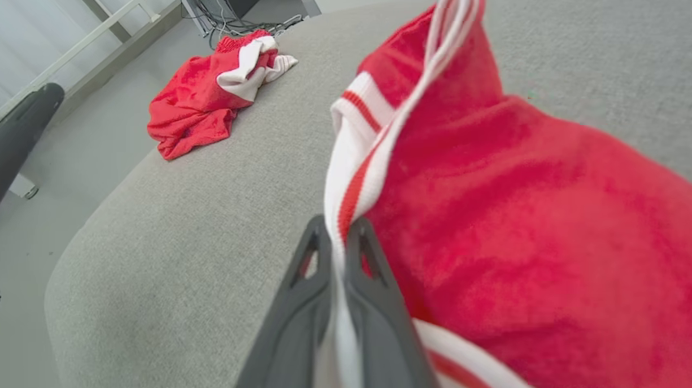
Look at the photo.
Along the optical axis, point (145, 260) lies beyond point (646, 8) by 7cm.
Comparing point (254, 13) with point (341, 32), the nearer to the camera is point (341, 32).
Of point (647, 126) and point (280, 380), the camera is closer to point (280, 380).
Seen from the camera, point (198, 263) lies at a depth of 28cm.
